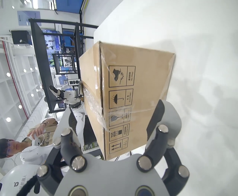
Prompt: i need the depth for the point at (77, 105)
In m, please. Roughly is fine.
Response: 0.47 m

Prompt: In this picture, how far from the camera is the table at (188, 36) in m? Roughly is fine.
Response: 0.16 m

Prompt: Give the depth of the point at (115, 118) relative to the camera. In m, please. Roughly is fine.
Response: 0.18 m

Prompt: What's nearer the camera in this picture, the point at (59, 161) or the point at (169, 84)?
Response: the point at (59, 161)

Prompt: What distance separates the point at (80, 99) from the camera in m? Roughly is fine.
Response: 0.45 m

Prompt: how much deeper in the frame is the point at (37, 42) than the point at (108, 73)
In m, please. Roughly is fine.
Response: 0.53 m

